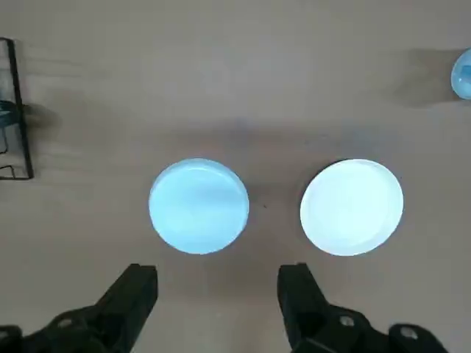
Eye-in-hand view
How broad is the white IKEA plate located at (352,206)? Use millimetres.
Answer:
around 190 mm
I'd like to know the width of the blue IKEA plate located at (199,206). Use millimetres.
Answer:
around 177 mm
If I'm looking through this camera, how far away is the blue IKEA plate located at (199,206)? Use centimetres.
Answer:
around 49.5 cm
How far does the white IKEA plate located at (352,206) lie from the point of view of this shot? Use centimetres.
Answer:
around 52.4 cm
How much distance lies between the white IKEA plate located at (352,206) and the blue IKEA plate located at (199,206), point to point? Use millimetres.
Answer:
around 280 mm
